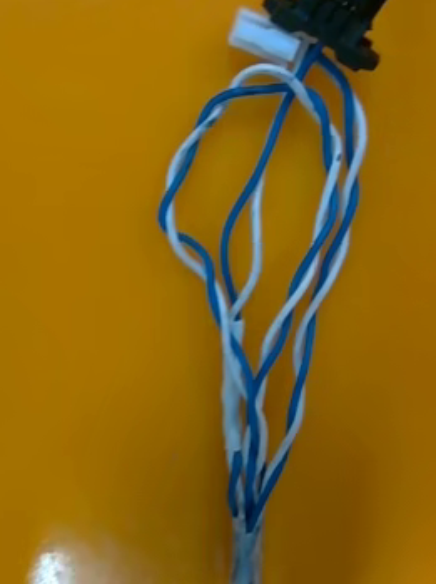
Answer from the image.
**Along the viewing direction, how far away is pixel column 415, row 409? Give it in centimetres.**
Approximately 10.3 cm.

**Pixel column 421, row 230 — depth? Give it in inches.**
Pixel column 421, row 230 sits about 3.8 in away.

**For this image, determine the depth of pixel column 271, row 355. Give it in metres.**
Maybe 0.098 m.

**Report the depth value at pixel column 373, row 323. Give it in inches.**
About 3.9 in.

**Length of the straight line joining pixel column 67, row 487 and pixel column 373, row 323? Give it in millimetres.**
It comes to 53 mm.

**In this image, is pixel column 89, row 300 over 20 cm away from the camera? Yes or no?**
No

